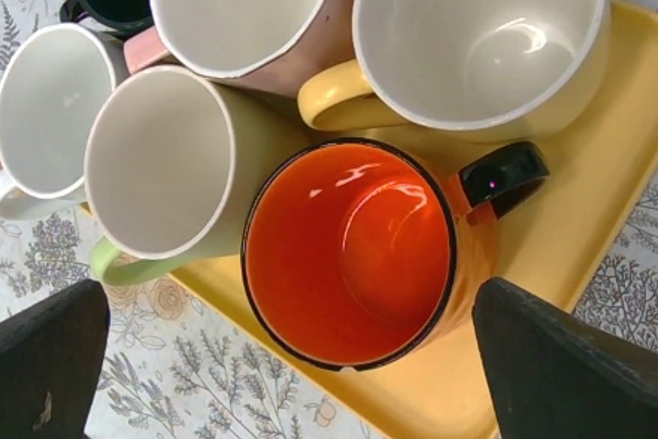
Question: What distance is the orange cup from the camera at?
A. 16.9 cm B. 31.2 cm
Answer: B

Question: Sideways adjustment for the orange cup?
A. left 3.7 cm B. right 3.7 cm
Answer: B

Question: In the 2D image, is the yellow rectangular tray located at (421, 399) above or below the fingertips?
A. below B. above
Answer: A

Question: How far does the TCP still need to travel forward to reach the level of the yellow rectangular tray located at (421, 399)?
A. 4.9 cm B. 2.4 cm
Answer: A

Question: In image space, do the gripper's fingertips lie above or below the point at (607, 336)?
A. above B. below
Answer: A

